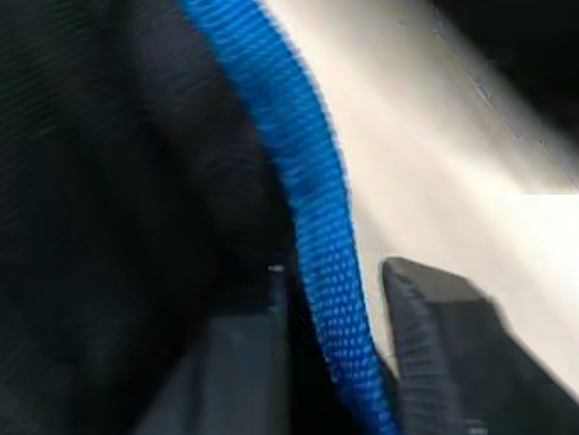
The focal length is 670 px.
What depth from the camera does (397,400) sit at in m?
0.088

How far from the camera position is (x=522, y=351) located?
72 mm

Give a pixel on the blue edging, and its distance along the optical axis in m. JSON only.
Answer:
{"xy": [314, 241], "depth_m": 0.093}

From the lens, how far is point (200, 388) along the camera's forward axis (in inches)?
2.56

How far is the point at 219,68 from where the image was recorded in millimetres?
96

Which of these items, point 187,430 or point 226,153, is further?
point 226,153

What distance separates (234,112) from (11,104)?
0.031 m

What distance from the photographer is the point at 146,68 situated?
92 mm

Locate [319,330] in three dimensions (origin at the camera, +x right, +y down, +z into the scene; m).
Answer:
(0.004, 0.015, 0.091)

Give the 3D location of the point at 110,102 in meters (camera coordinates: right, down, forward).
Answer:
(-0.023, -0.015, 0.087)

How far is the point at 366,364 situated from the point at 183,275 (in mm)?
27

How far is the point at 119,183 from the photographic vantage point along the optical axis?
0.084 metres

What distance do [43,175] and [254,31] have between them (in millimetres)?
36

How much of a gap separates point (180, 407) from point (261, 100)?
0.048 m

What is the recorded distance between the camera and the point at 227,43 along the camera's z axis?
0.311 ft

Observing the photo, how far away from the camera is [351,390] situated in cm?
8.9

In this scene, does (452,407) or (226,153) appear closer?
(452,407)
